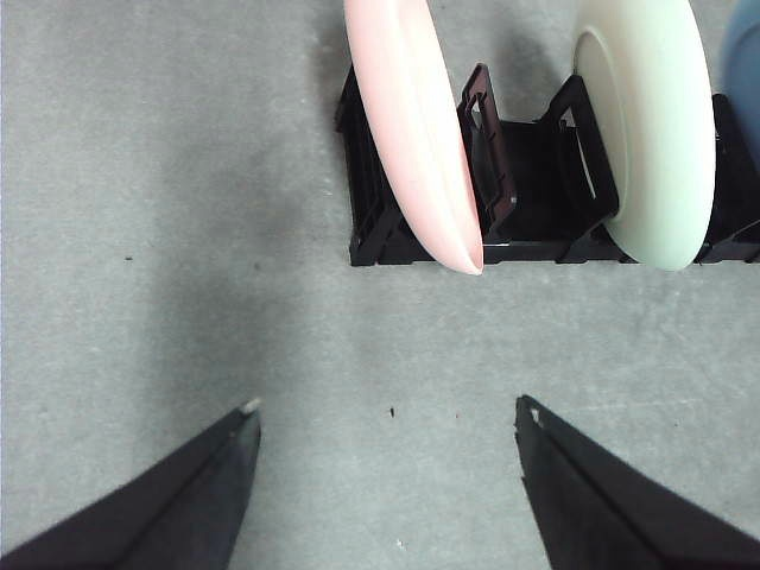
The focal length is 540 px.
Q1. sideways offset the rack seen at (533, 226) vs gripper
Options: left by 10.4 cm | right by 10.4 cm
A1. right by 10.4 cm

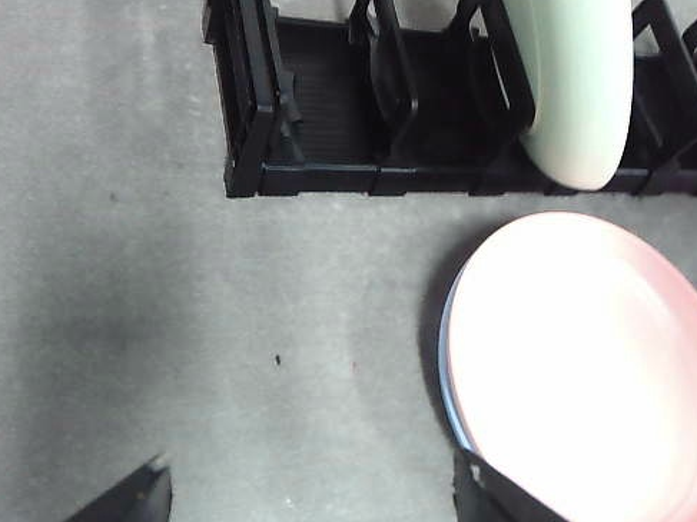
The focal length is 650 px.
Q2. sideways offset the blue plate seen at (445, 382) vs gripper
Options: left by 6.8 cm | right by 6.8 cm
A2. right by 6.8 cm

